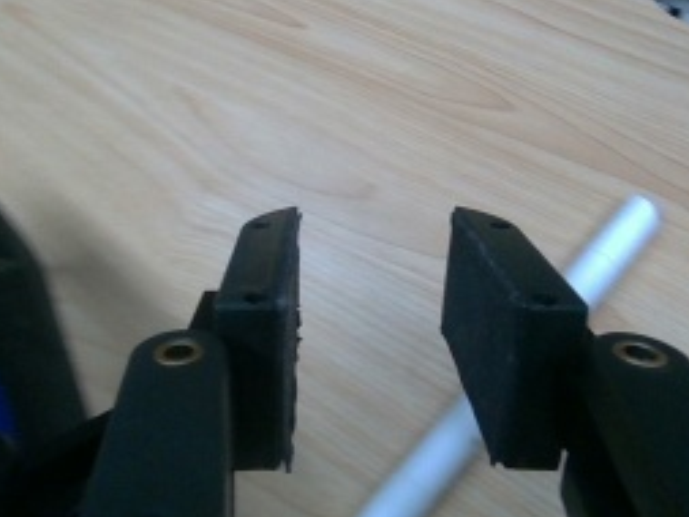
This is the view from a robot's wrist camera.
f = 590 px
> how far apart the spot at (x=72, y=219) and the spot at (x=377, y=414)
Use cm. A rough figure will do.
Approx. 13cm.
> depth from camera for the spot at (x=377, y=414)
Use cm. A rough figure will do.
Approx. 18cm.
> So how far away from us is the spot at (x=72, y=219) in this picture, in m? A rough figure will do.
Approx. 0.22m.
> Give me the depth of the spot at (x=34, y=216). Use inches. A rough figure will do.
Approx. 9in.
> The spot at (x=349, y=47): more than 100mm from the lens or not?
Yep.
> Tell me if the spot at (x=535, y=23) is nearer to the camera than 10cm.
Nope.
